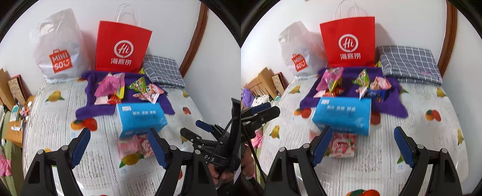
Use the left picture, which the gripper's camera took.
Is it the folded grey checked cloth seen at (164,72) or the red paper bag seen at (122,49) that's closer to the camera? Closer: the red paper bag
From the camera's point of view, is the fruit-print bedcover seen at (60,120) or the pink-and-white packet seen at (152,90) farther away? The farther one is the pink-and-white packet.
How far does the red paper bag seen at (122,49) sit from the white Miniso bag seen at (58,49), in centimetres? Close to 26.7 cm.
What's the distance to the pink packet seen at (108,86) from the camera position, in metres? 0.303 m.
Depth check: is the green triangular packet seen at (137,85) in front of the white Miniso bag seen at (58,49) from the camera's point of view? no
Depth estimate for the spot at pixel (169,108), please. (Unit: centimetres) The depth is 35.3 cm.
